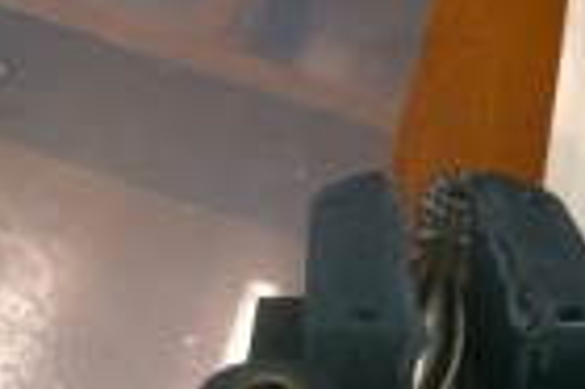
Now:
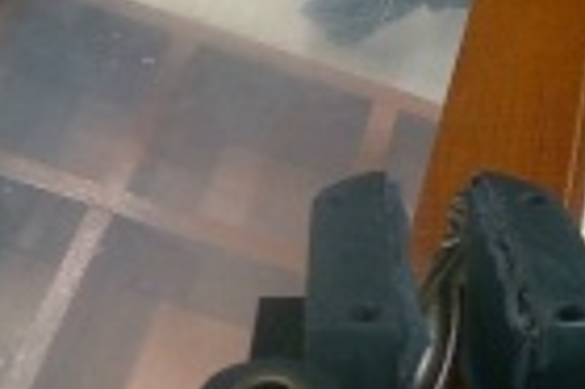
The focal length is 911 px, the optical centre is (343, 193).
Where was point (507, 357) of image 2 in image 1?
on the gripper
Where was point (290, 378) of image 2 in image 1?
on the gripper
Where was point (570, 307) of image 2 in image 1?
on the gripper
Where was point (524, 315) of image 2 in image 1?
on the gripper
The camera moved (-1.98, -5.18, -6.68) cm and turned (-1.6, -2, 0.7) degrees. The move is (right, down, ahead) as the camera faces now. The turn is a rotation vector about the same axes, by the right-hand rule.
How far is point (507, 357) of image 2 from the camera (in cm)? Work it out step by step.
In image 1: it moves with the camera, so can't triangulate
Estimated depth ≈ 8.1 cm
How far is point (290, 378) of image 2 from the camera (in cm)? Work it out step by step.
In image 1: it moves with the camera, so can't triangulate
Estimated depth ≈ 7.4 cm
